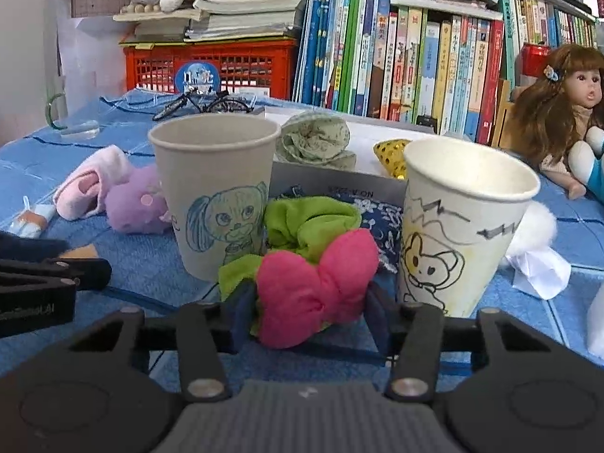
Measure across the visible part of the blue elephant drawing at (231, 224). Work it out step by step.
Actual size ~ 4.6 cm
Endpoints: (186, 237), (262, 216)
Apparent size = sqrt((262 - 186)**2 + (237 - 216)**2) = 79 px
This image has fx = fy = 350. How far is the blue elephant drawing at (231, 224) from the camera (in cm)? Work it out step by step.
Distance from the camera = focal length * actual size / apparent size = 350 * 4.6 / 79 = 20.4 cm
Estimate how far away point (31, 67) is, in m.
0.420
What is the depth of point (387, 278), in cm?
21.7
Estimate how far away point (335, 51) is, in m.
0.567
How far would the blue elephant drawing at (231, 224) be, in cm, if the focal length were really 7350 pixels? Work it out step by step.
Distance from the camera = focal length * actual size / apparent size = 7350 * 4.6 / 79 = 428.0 cm
